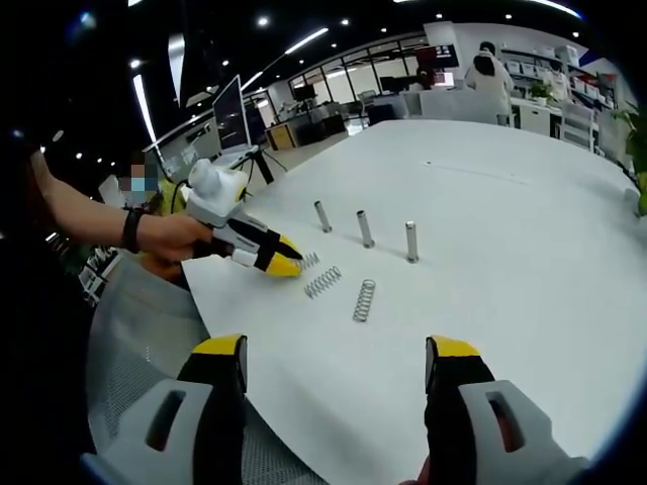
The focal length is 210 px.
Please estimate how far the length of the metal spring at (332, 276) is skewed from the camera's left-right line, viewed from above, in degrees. 33
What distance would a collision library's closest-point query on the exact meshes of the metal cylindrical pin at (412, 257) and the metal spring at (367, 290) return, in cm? 5.5
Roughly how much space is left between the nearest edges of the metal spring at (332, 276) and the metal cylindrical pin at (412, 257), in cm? 9.2
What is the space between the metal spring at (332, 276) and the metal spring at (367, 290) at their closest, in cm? 3.9
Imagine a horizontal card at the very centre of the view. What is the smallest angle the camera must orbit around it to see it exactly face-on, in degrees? 54
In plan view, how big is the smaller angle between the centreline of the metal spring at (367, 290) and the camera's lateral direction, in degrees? 70
